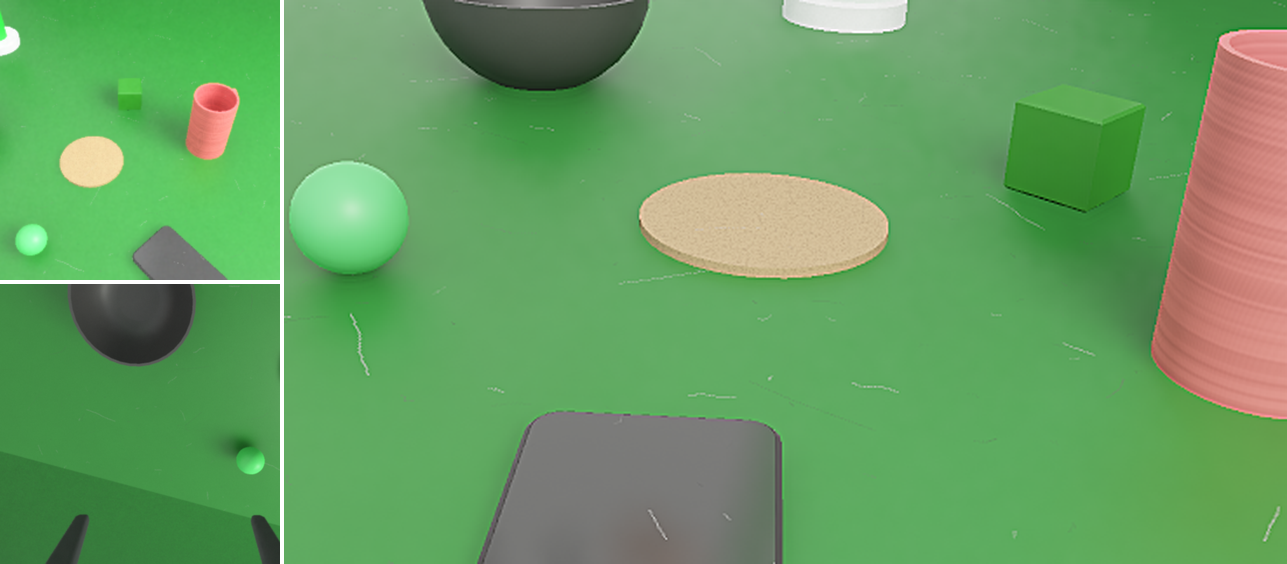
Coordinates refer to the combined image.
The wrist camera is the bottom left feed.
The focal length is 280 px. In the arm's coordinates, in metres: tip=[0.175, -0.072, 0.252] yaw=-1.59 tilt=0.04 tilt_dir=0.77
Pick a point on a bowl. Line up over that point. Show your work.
Bowl: at (133, 319)
Spot straight below the gripper: (176, 354)
Gap right in the picture ≈ -0.051 m
Gap up in the picture ≈ 0.042 m
Picture right, in the arm's axes = (cos(yaw), sin(yaw)) = (cos(-1.59), sin(-1.59)) = (-0.019, -1.000)
Picture up, in the arm's axes = (-sin(yaw), cos(yaw)) = (1.000, -0.019)
Move = gap right · picture right + gap up · picture up = -0.051 · (-0.019, -1.000) + 0.042 · (1.000, -0.019) = (0.043, 0.050) m
Target = tip + move = (0.175, -0.072) + (0.043, 0.050) = (0.218, -0.022) m
Length of the move = √(0.043² + 0.050²) = 0.066 m
Lined up before moving (within 0.02 m)? 0.066 ≥ 0.02, so no
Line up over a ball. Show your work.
Ball: at (250, 460)
Spot straight below the gripper: (176, 354)
Gap right in the picture ≈ 0.106 m
Gap up in the picture ≈ -0.140 m
Picture right, in the arm's axes = (cos(yaw), sin(yaw)) = (cos(-1.59), sin(-1.59)) = (-0.019, -1.000)
Picture up, in the arm's axes = (-sin(yaw), cos(yaw)) = (1.000, -0.019)
Move = gap right · picture right + gap up · picture up = 0.106 · (-0.019, -1.000) + (-0.140) · (1.000, -0.019) = (-0.142, -0.103) m
Target = tip + move = (0.175, -0.072) + (-0.142, -0.103) = (0.033, -0.175) m
Length of the move = √((-0.142)² + (-0.103)²) = 0.175 m
Lined up before moving (within 0.02 m)? 0.175 ≥ 0.02, so no
